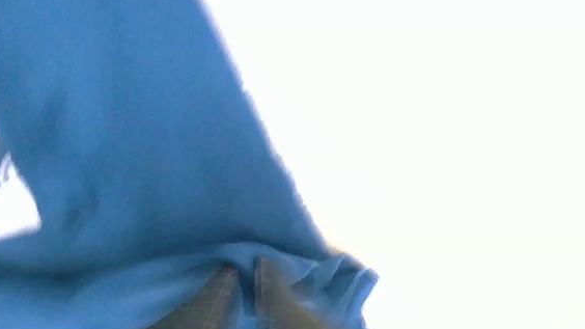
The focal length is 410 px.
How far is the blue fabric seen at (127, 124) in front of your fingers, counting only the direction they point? ~5.9 cm
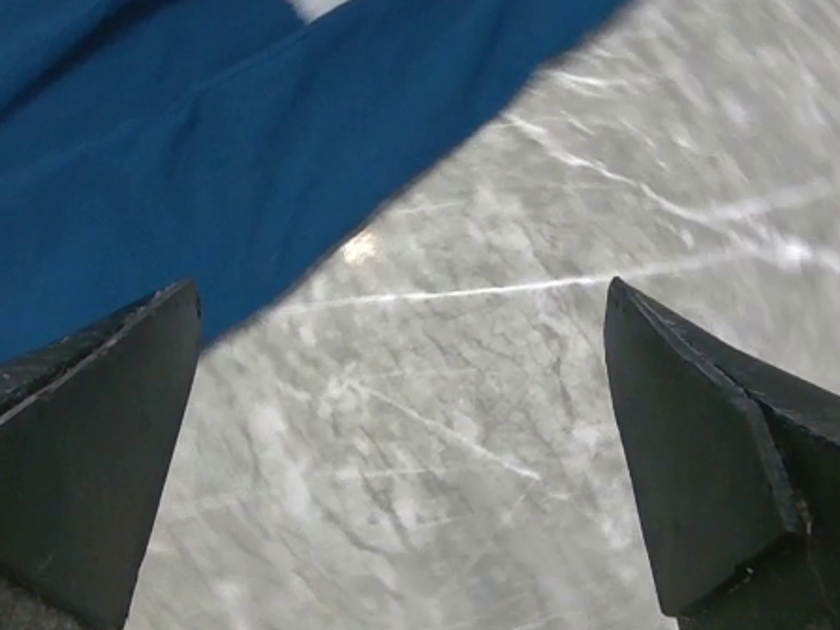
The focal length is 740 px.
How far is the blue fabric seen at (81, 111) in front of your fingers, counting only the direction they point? ~16.7 cm
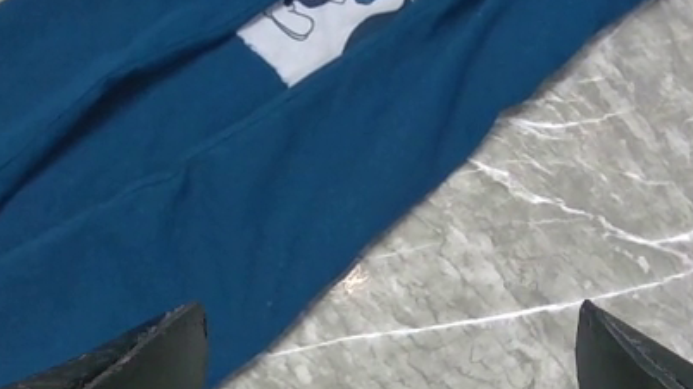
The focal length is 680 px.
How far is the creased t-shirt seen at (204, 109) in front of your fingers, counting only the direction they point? ~19.8 cm
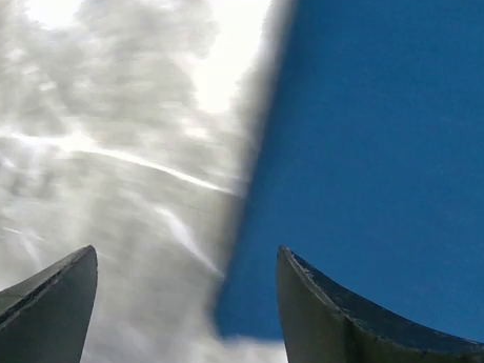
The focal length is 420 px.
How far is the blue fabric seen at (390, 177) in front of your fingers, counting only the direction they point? ~6.0 cm
